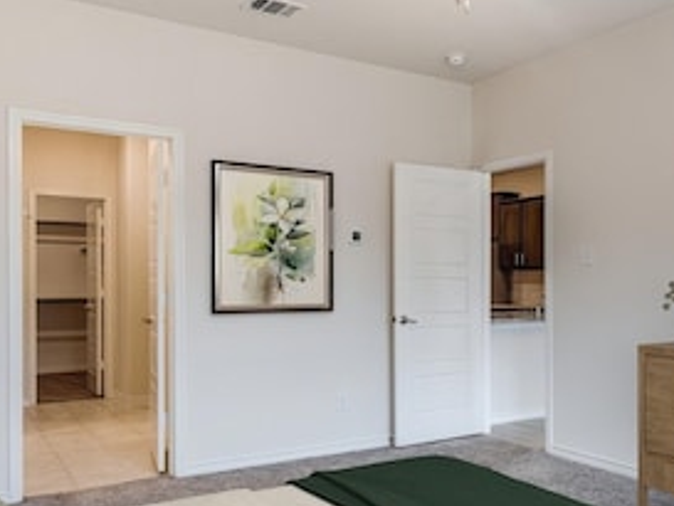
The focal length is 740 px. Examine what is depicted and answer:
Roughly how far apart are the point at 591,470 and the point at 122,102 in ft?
11.8

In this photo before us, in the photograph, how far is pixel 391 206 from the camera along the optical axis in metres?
5.43

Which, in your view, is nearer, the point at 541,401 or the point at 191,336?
the point at 191,336

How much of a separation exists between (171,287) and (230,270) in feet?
1.22

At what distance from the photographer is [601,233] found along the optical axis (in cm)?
449

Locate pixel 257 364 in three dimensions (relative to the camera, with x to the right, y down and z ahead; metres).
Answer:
(-0.48, 0.74, 4.97)

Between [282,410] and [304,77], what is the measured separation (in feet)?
7.37

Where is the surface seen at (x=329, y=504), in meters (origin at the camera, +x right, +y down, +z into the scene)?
(-0.01, 0.75, 2.18)

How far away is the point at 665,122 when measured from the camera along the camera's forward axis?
13.3ft

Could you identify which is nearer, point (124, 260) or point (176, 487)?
point (176, 487)

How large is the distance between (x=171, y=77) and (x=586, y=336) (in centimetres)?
303

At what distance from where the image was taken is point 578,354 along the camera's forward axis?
4.61m

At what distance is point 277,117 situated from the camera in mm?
5119

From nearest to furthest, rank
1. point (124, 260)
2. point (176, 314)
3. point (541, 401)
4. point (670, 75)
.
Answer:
point (670, 75) < point (176, 314) < point (541, 401) < point (124, 260)

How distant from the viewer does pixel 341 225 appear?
528cm

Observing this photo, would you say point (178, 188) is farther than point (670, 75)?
Yes

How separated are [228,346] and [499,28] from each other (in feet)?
8.58

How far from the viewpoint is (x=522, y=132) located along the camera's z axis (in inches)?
207

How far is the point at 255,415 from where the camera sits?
492 centimetres

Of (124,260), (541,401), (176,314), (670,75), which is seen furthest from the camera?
(124,260)

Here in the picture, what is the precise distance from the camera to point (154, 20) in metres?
4.78

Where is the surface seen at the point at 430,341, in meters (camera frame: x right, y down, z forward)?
(0.71, 0.67, 5.41)

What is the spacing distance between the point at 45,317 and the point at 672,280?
822 centimetres
